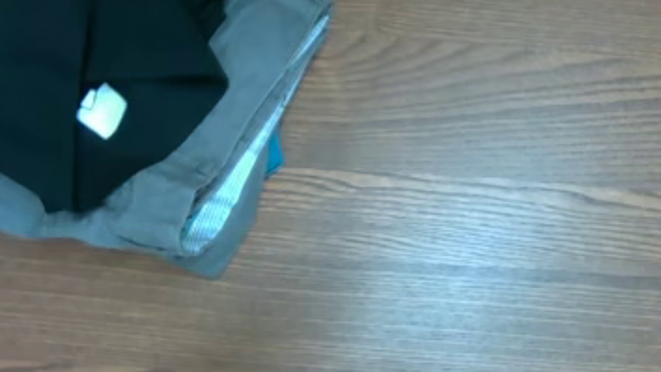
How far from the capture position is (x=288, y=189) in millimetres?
496

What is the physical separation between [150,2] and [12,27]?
80 mm

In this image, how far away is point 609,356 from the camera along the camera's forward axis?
1.490 feet

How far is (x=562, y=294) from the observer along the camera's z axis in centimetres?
46.7

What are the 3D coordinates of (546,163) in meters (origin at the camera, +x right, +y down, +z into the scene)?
(0.182, -0.019, 0.492)

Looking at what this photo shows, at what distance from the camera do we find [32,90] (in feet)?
1.287

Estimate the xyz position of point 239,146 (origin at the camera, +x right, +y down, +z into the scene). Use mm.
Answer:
(-62, -28, 443)

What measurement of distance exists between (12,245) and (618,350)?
1.574ft

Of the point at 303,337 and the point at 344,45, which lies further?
the point at 344,45

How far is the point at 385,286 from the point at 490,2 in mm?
266

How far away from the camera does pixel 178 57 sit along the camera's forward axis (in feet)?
1.349

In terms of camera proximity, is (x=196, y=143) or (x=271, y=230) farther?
(x=271, y=230)

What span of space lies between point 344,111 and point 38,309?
27.9cm

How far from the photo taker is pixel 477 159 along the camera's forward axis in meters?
0.495

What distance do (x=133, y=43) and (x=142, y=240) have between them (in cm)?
12.6

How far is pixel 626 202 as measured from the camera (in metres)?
0.482

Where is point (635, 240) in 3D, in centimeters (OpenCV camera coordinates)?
(25.3, 4.5, 47.4)

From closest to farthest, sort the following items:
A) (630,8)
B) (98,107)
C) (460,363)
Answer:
(98,107) → (460,363) → (630,8)

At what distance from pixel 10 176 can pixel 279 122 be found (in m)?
0.180

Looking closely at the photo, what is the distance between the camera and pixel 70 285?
486 mm

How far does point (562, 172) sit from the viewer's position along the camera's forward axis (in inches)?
19.28

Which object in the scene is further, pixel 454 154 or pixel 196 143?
pixel 454 154

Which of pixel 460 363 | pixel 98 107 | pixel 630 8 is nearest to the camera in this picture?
pixel 98 107
